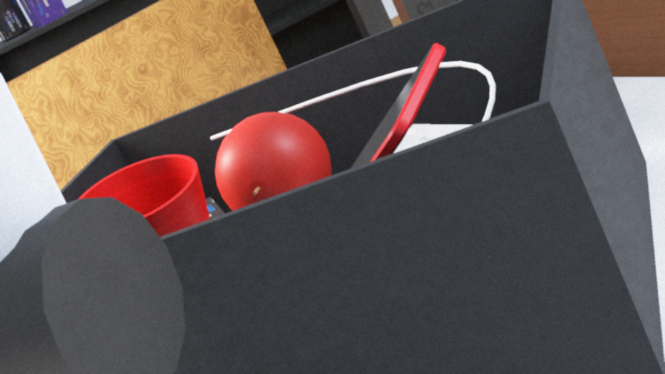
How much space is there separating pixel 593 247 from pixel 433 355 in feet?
0.36

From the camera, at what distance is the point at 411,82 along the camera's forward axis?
0.66 meters

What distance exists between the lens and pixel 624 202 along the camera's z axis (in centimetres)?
69.2

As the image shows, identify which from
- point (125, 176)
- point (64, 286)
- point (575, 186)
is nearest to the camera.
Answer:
point (64, 286)

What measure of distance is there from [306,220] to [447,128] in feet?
0.57

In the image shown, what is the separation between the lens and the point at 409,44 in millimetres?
874

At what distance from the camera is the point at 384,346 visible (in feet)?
2.10

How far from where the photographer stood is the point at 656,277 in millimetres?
715

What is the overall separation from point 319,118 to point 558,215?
358 mm

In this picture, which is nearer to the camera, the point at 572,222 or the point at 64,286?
the point at 64,286

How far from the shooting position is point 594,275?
1.956ft

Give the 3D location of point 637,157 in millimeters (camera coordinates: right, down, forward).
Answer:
(219, -21, 832)

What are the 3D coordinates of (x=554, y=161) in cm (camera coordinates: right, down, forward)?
(11.0, -1.3, 57.5)

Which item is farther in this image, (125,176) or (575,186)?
(125,176)

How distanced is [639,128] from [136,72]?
2.932 ft

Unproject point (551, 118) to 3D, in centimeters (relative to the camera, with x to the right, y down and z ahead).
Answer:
(10.7, -3.4, 56.6)

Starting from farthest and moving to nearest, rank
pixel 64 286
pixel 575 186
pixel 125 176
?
1. pixel 125 176
2. pixel 575 186
3. pixel 64 286

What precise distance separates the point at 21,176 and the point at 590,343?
1.004 feet

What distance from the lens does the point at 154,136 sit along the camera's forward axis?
95.2cm

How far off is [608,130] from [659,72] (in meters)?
0.71

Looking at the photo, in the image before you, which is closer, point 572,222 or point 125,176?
point 572,222

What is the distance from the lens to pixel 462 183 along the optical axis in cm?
59.0

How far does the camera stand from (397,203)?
60.3 cm
